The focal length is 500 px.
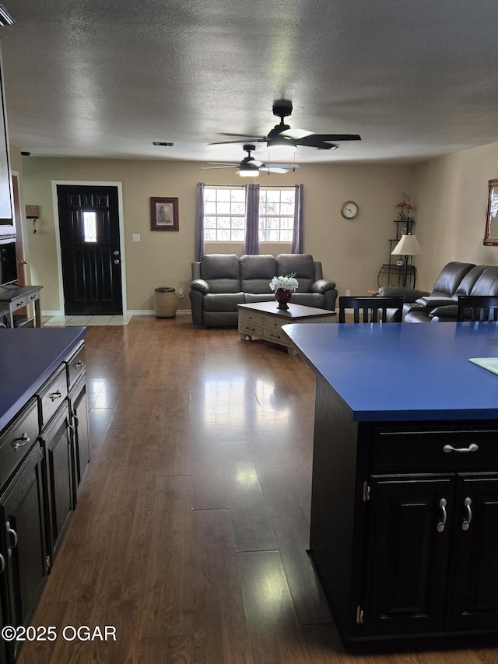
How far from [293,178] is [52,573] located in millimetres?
7311

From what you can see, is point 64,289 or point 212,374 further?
point 64,289

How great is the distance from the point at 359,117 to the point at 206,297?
3.35 m

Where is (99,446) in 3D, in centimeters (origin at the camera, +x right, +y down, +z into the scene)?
(-99, 75, 329)

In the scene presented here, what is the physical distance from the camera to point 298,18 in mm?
2453

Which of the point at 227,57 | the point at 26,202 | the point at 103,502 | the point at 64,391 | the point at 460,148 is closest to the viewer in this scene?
the point at 64,391

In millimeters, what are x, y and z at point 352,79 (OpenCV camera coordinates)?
(725, -1761, 3486)

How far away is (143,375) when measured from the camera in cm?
492

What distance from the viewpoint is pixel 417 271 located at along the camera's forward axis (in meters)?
8.34

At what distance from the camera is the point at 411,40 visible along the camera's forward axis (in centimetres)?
273

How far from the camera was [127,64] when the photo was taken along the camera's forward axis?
3223 mm

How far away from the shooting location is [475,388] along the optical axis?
1612 mm

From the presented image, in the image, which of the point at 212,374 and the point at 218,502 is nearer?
the point at 218,502

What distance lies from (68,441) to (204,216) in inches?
252

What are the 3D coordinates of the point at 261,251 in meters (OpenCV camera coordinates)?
(0.22, -1.37, 8.46)

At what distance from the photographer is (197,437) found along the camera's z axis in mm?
3438

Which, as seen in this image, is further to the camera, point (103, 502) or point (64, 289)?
point (64, 289)

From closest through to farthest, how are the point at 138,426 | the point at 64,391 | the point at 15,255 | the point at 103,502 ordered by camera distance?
the point at 64,391 < the point at 103,502 < the point at 138,426 < the point at 15,255

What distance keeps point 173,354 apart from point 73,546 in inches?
142

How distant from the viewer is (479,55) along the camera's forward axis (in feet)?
9.77

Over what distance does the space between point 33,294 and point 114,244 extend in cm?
293

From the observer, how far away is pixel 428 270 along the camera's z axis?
7965mm

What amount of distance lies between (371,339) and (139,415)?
217 centimetres
